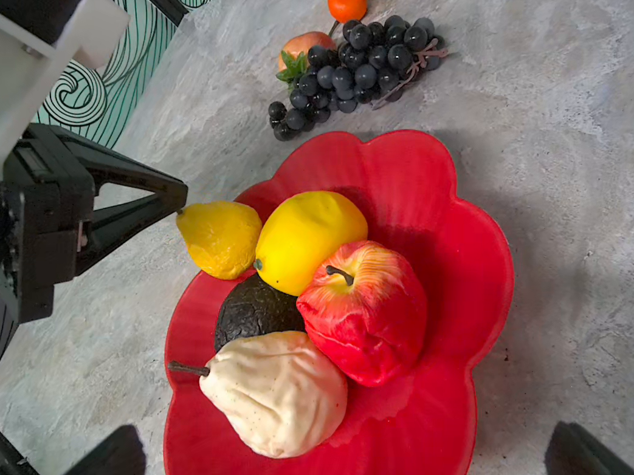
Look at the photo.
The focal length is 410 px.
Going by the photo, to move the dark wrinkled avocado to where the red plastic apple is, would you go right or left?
Right
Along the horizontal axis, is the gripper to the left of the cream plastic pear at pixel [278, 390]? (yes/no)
No
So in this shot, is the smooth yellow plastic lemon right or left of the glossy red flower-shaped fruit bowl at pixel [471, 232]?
Left
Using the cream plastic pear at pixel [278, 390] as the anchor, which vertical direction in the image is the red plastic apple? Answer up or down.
Up
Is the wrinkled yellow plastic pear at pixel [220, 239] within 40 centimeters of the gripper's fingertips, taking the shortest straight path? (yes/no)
Yes
